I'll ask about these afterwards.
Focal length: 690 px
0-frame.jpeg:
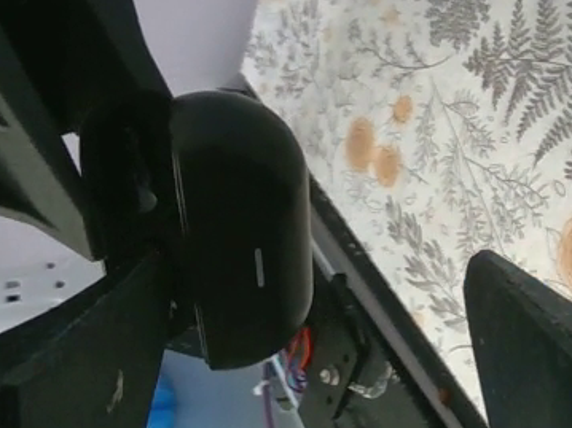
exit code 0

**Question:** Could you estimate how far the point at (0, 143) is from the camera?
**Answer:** Around 16.7 cm.

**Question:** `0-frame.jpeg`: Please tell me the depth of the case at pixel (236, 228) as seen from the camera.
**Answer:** Maybe 13.8 cm.

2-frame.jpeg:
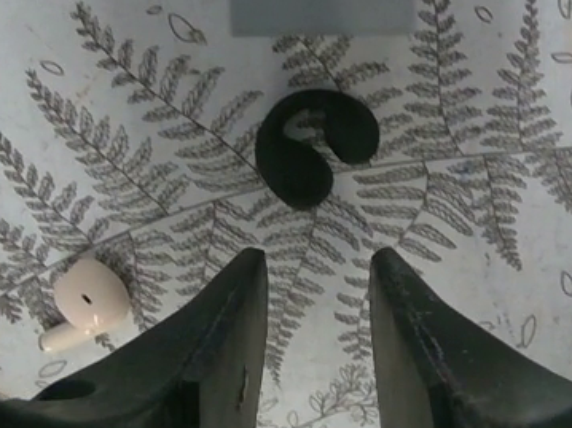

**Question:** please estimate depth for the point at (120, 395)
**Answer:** Roughly 7.4 cm.

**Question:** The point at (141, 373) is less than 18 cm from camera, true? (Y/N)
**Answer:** Y.

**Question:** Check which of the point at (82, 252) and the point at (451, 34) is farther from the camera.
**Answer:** Probably the point at (82, 252).

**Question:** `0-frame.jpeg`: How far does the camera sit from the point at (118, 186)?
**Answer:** Maybe 14.8 cm.

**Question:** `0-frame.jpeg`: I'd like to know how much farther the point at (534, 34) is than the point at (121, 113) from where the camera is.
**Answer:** Looks like 18.8 cm.

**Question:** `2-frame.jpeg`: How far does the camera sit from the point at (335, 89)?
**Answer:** I'd estimate 14.8 cm.

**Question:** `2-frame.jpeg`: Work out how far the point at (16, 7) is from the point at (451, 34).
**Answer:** Close to 9.4 cm.

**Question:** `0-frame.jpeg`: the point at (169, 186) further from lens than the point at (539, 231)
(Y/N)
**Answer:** N.

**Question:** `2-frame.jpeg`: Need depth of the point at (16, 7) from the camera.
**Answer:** Its depth is about 15.1 cm.

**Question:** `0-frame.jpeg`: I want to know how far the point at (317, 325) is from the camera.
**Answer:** Close to 52.6 cm.

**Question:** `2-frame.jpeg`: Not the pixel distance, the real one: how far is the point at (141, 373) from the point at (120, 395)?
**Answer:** Straight line: 1.0 cm.

